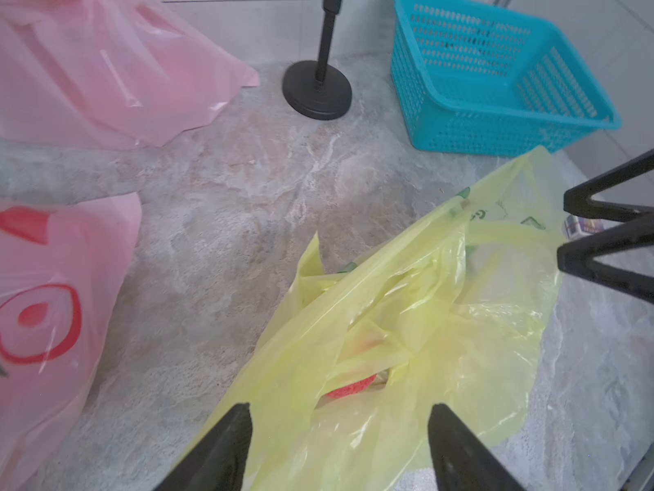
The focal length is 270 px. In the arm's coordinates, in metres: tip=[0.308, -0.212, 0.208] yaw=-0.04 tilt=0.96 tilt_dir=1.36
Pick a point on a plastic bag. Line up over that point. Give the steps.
Plastic bag: pixel (43, 261)
Where the gripper would land: (297, 407)
Gap right in the picture ≈ -0.182 m
Gap up in the picture ≈ 0.084 m
Picture right, in the arm's axes = (cos(yaw), sin(yaw)) = (cos(-0.04), sin(-0.04)) = (0.999, -0.040)
Picture up, in the arm's axes = (-sin(yaw), cos(yaw)) = (0.040, 0.999)
Move = gap right * picture right + gap up * picture up = -0.182 * (0.999, -0.040) + 0.084 * (0.040, 0.999) = (-0.178, 0.091) m
Target = tip + move = (0.308, -0.212) + (-0.178, 0.091) = (0.130, -0.121) m
Distance to move = sqrt((-0.178)^2 + 0.091^2) = 0.200 m
Already lined up (within 0.02 m)? 0.200 >= 0.02, so no
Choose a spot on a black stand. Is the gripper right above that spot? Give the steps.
Black stand: pixel (316, 87)
Where the gripper would land: (297, 407)
Gap right in the picture ≈ -0.002 m
Gap up in the picture ≈ 0.410 m
Picture right, in the arm's axes = (cos(yaw), sin(yaw)) = (cos(-0.04), sin(-0.04)) = (0.999, -0.040)
Picture up, in the arm's axes = (-sin(yaw), cos(yaw)) = (0.040, 0.999)
Move = gap right * picture right + gap up * picture up = -0.002 * (0.999, -0.040) + 0.410 * (0.040, 0.999) = (0.014, 0.410) m
Target = tip + move = (0.308, -0.212) + (0.014, 0.410) = (0.322, 0.198) m
Distance to move = sqrt(0.014^2 + 0.410^2) = 0.410 m
Lined up (within 0.02 m)? 0.410 >= 0.02, so no
